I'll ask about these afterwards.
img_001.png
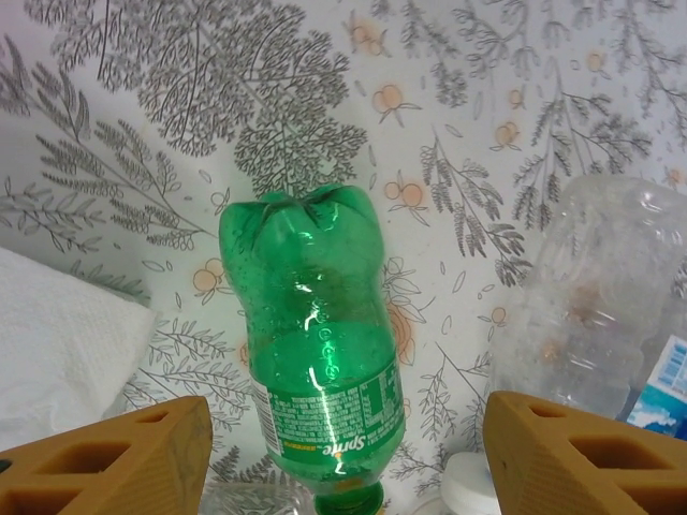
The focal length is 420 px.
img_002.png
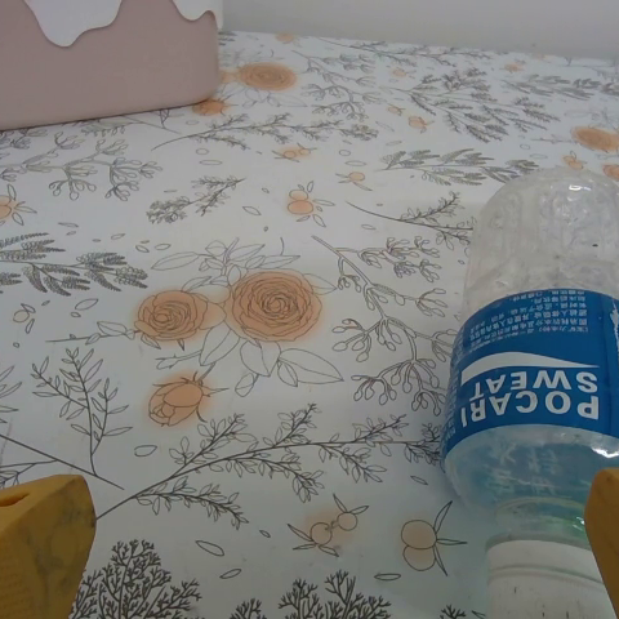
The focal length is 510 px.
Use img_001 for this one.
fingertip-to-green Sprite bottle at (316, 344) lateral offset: 10 millimeters to the left.
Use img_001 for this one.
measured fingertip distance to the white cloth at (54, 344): 88 millimeters.
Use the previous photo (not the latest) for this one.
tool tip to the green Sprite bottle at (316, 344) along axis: 51 millimeters.
